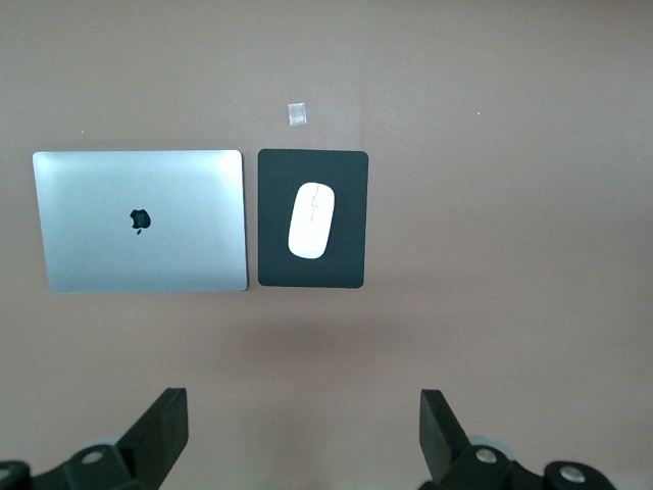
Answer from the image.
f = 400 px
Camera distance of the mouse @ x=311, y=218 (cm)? Depth: 59.0 cm.
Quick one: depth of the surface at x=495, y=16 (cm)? That's 55.1 cm.
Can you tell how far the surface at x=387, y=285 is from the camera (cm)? 61.7 cm.
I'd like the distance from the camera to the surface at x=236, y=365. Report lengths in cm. The camera is 63.7 cm from the surface at x=236, y=365.
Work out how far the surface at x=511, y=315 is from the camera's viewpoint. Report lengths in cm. The camera is 62.8 cm from the surface at x=511, y=315.
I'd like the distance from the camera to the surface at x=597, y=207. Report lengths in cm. About 59.9 cm from the camera.
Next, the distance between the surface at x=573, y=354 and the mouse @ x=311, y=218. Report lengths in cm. Roughly 48.0 cm in a straight line.
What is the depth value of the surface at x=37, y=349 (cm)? 62.9 cm from the camera.
